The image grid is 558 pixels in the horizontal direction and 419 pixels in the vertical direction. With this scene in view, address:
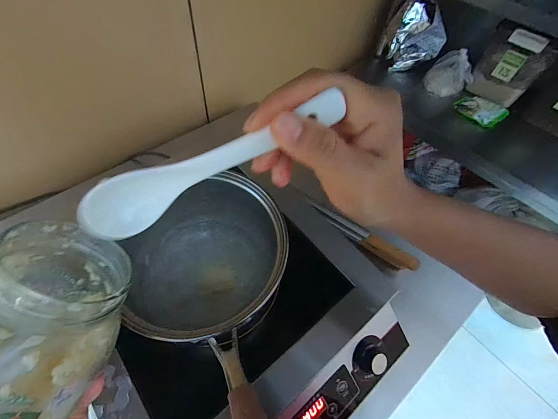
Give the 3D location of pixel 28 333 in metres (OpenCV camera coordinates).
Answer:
(-0.136, 0.067, 0.153)

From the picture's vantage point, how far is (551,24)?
34.98 inches

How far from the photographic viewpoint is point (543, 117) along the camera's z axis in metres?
0.97

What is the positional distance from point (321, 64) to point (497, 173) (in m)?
0.81

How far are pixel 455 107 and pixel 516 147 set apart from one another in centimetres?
30.1

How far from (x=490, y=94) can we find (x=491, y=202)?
39.6 centimetres

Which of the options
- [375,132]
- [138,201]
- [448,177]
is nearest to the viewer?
[375,132]

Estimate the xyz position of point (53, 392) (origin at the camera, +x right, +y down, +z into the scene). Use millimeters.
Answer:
(-129, 104, 162)

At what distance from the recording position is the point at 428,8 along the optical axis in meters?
0.95

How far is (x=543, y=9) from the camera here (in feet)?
3.01

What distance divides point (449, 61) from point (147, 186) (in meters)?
1.17

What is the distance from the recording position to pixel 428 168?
1.38 meters

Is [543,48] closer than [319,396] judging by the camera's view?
No

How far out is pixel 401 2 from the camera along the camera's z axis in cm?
101.5

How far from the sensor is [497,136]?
1.19m

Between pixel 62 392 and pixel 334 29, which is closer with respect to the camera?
pixel 62 392

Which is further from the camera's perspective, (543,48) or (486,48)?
(486,48)

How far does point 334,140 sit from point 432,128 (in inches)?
46.59

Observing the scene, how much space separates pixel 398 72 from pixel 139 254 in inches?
45.88

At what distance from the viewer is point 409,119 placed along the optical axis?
122.9 centimetres

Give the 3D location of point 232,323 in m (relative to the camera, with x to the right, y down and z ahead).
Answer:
(-0.046, 0.111, 0.284)

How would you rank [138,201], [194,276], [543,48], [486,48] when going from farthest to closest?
[486,48]
[543,48]
[194,276]
[138,201]

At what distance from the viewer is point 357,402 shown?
17.39 inches
